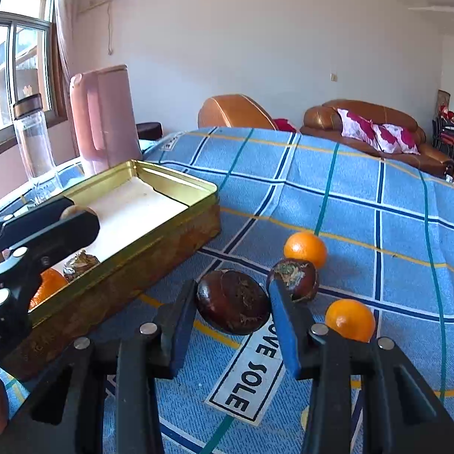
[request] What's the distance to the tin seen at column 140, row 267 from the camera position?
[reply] 6.9 inches
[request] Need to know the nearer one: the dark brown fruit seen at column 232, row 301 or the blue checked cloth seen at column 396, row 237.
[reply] the dark brown fruit
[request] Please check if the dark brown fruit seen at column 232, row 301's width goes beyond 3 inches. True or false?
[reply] false
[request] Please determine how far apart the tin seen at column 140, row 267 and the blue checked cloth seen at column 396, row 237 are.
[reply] 11.2 inches
